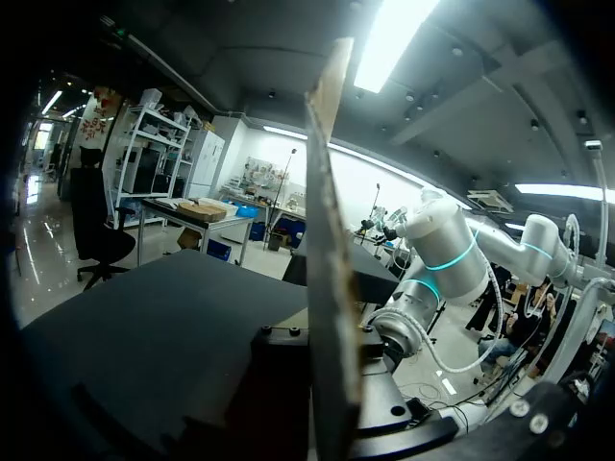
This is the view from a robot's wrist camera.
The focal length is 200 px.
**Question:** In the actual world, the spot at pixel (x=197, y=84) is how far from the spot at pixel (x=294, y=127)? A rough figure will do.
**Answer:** 2.4 m.

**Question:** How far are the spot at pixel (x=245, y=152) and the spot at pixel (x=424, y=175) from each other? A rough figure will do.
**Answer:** 4.4 m.

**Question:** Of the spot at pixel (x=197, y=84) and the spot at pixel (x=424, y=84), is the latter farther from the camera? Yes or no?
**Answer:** No.

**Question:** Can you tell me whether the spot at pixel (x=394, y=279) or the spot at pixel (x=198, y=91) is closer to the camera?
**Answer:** The spot at pixel (x=394, y=279).

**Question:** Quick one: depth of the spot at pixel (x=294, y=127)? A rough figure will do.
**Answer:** 4.0 m.

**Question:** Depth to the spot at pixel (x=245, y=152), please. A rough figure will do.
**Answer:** 4.5 m.

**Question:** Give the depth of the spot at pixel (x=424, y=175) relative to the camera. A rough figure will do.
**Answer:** 4.3 m.

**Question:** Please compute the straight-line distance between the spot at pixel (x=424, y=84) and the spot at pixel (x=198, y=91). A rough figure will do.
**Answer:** 3.8 m.

